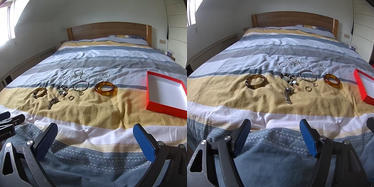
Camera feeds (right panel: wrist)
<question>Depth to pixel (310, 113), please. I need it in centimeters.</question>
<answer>21.2 centimeters.</answer>
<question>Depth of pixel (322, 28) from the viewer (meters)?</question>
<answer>1.277 meters.</answer>
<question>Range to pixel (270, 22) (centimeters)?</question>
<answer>140.2 centimeters.</answer>
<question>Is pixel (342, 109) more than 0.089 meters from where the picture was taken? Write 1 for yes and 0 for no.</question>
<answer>1</answer>
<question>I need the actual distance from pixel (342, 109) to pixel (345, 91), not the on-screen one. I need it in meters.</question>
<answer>0.109 meters.</answer>
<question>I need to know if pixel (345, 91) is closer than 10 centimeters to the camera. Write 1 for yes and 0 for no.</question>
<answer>0</answer>
